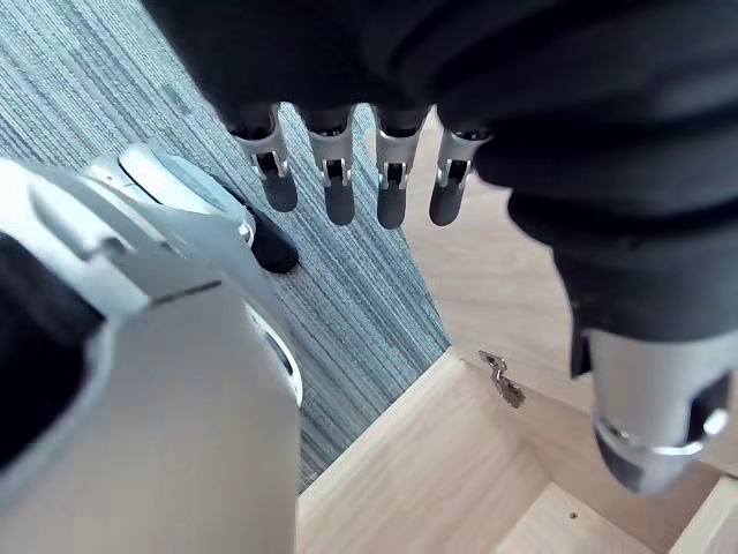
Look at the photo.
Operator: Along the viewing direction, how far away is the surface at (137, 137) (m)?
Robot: 0.506
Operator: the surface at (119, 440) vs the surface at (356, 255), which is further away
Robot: surface at (356, 255)
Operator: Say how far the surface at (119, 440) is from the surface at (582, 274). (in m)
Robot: 0.100
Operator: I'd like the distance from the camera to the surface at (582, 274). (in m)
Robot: 0.053
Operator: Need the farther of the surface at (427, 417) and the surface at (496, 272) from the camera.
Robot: surface at (427, 417)
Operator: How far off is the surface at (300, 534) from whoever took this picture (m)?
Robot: 0.562
